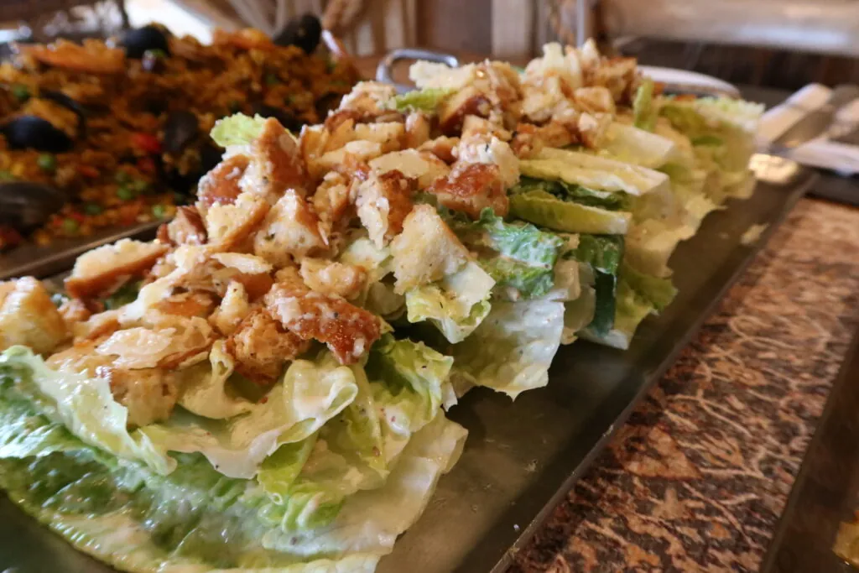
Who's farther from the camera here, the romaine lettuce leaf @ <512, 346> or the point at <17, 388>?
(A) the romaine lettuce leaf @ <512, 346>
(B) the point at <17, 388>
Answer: A
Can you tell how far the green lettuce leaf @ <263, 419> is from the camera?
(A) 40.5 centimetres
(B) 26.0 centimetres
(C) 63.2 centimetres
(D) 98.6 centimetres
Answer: B
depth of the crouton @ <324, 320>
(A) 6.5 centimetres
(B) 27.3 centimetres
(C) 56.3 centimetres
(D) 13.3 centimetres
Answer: B
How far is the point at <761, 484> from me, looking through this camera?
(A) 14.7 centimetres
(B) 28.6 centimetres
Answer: B
